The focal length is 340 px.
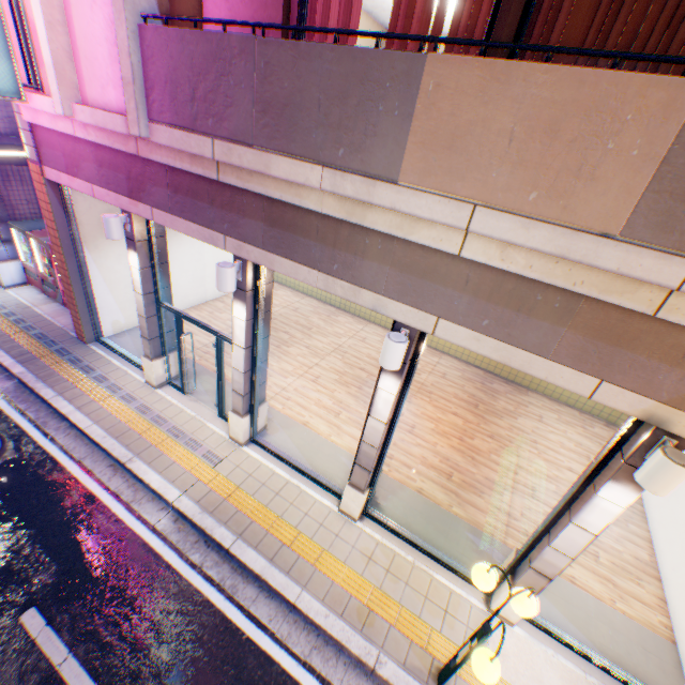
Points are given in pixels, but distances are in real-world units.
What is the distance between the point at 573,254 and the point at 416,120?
1.90 metres

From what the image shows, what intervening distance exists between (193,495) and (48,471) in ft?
9.32

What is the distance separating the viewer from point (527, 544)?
197 inches

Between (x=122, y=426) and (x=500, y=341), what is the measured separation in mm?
7673

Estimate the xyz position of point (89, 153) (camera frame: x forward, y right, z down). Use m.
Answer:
(6.28, -4.64, -3.46)

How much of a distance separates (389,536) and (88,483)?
5748mm

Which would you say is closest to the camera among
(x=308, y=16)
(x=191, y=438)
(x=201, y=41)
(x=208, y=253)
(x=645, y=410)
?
(x=645, y=410)

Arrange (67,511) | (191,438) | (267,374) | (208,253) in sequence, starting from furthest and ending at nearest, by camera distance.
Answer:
1. (208,253)
2. (267,374)
3. (191,438)
4. (67,511)

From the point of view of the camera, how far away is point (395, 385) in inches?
191

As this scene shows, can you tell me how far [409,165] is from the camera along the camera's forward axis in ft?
11.3

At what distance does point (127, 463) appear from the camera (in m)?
6.71

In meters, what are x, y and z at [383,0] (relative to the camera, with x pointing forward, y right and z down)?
(7.34, 0.88, -7.32)

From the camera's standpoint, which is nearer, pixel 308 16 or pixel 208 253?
pixel 308 16

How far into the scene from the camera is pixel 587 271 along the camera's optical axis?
3.11 meters

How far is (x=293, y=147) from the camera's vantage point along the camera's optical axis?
13.1 ft

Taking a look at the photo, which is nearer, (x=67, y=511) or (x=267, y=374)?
(x=67, y=511)

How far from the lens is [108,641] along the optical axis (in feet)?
15.4

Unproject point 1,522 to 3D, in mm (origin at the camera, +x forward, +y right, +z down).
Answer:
(5668, -5641, 2985)

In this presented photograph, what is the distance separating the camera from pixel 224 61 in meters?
4.01

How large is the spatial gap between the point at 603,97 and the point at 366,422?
4.49 m

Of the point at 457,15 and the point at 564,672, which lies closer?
the point at 457,15

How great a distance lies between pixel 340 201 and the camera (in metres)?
4.05

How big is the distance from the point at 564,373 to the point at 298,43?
4.42m
